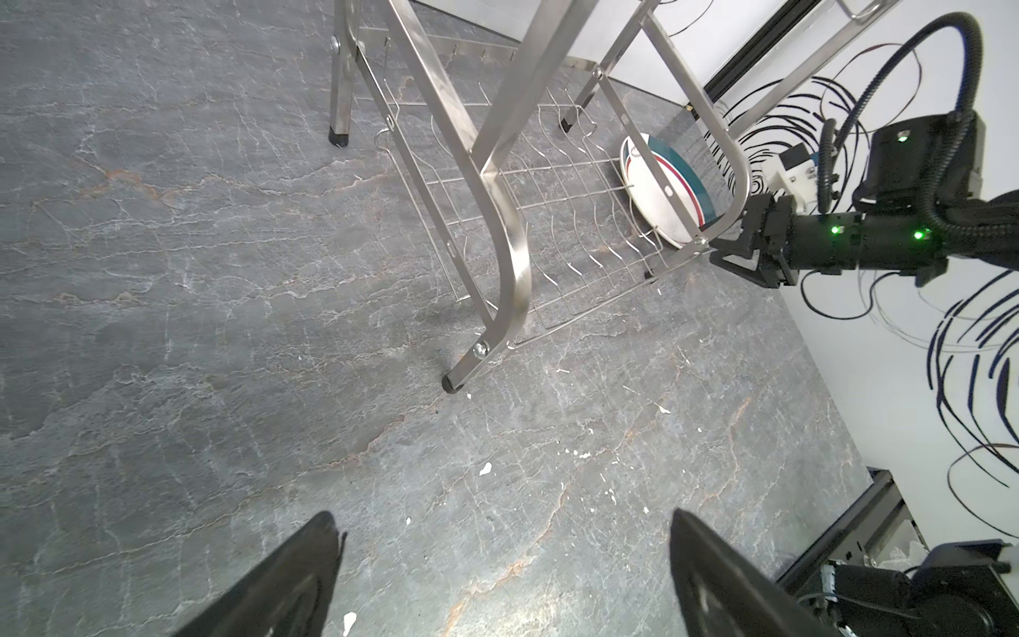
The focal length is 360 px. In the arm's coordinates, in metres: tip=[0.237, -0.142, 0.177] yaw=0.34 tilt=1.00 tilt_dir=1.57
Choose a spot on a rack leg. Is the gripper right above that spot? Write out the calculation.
Rack leg: at (341, 94)
Going straight down, the gripper lands at: (381, 518)
Error right in the image ≈ -0.079 m
Error up in the image ≈ 0.284 m
Image right, in the arm's axes = (cos(yaw), sin(yaw)) = (cos(0.34), sin(0.34)) = (0.943, 0.333)
Image up, in the arm's axes = (-sin(yaw), cos(yaw)) = (-0.333, 0.943)
Move = error right · image right + error up · image up = -0.079 · (0.943, 0.333) + 0.284 · (-0.333, 0.943) = (-0.169, 0.242) m
Target = tip + move = (0.237, -0.142) + (-0.169, 0.242) = (0.068, 0.100) m
Distance to move = √((-0.169)² + 0.242²) = 0.295 m
Lined up (within 0.02 m)? 0.295 ≥ 0.02, so no
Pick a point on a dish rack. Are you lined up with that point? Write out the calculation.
Dish rack: at (504, 136)
Going straight down, the gripper lands at: (381, 518)
Error right in the image ≈ 0.001 m
Error up in the image ≈ 0.141 m
Image right, in the arm's axes = (cos(yaw), sin(yaw)) = (cos(0.34), sin(0.34)) = (0.943, 0.333)
Image up, in the arm's axes = (-sin(yaw), cos(yaw)) = (-0.333, 0.943)
Move = error right · image right + error up · image up = 0.001 · (0.943, 0.333) + 0.141 · (-0.333, 0.943) = (-0.046, 0.133) m
Target = tip + move = (0.237, -0.142) + (-0.046, 0.133) = (0.191, -0.009) m
Distance to move = √((-0.046)² + 0.133²) = 0.141 m
Lined up (within 0.02 m)? 0.141 ≥ 0.02, so no
